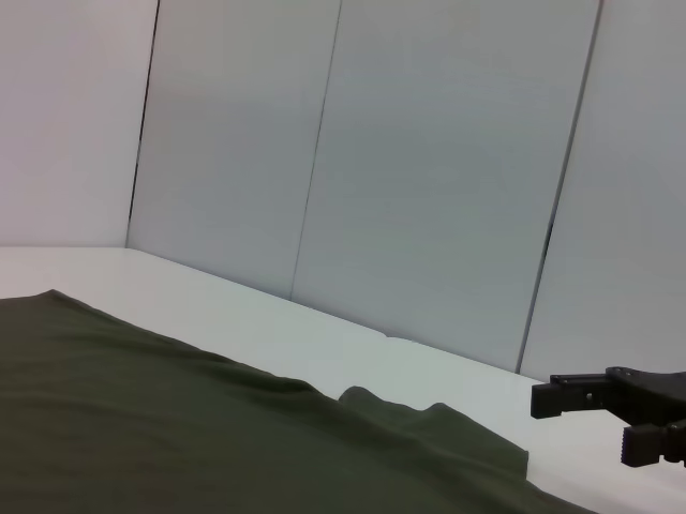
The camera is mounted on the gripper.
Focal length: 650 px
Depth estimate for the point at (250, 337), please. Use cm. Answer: 80.0 centimetres
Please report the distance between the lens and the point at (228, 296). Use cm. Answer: 100.3 centimetres
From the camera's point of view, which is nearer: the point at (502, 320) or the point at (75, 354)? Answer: the point at (75, 354)
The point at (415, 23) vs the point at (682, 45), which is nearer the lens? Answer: the point at (682, 45)
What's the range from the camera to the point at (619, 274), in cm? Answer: 79.5 centimetres
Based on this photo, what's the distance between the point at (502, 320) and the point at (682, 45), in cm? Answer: 38.9 centimetres
